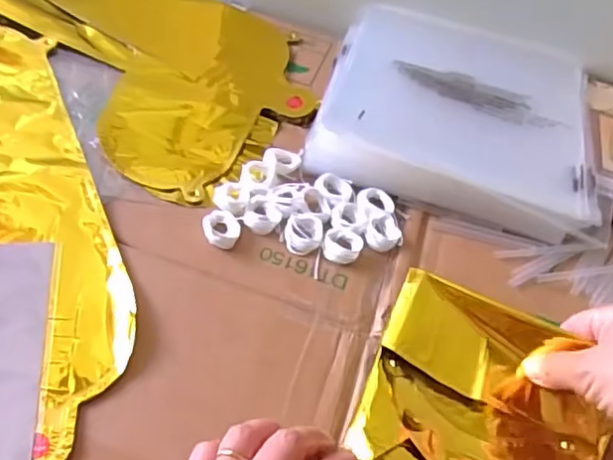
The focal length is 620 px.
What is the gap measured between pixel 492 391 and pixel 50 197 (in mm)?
326

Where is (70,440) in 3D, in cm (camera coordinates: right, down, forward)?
(-13.3, 11.8, 33.0)

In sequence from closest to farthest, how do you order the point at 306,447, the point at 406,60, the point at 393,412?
the point at 306,447 < the point at 393,412 < the point at 406,60

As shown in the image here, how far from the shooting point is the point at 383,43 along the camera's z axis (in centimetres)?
59.2

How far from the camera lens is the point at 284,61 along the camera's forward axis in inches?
23.21

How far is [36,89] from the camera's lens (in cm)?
51.0

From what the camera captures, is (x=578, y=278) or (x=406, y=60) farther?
(x=406, y=60)

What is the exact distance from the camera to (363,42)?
0.590m

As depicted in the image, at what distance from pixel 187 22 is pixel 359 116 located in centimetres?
30.4

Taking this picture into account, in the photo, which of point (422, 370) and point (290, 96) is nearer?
point (422, 370)

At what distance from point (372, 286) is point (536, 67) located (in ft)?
0.996

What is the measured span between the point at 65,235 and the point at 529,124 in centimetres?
38.6

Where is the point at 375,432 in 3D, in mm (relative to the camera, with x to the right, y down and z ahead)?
(39, 117, 353)

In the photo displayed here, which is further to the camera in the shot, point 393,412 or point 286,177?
point 286,177

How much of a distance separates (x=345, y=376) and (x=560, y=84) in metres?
0.364

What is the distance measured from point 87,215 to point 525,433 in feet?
1.049

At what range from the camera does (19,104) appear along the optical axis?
49.8 centimetres

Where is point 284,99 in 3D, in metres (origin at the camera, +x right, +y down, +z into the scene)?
(-0.021, -0.112, 0.546)

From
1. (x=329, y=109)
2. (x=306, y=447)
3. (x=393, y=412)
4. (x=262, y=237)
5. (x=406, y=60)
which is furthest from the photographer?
(x=406, y=60)

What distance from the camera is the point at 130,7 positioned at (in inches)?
26.58

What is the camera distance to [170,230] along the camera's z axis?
1.431 ft

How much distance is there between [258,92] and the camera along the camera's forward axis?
0.550 meters

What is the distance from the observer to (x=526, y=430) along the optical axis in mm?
381
